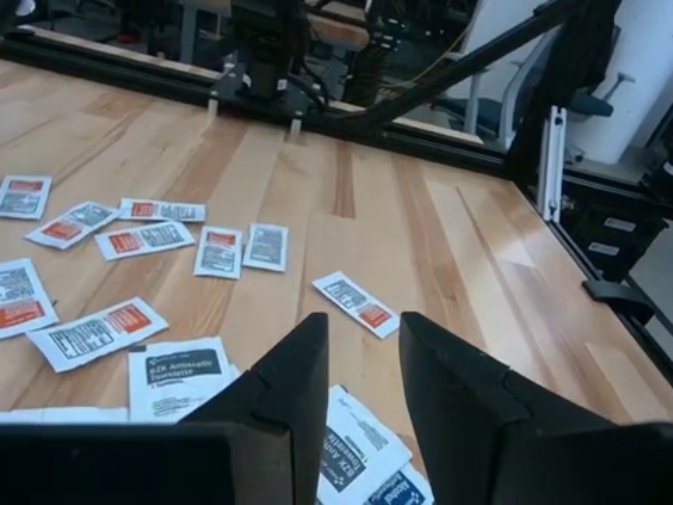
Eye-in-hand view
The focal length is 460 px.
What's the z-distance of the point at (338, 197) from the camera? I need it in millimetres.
about 453 mm

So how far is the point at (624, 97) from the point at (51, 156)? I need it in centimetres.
about 410.2 cm

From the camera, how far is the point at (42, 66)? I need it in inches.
about 21.9 in

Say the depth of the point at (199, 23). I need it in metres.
about 1.707 m

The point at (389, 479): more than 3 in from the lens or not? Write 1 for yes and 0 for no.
1

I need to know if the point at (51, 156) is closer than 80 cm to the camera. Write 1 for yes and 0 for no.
1

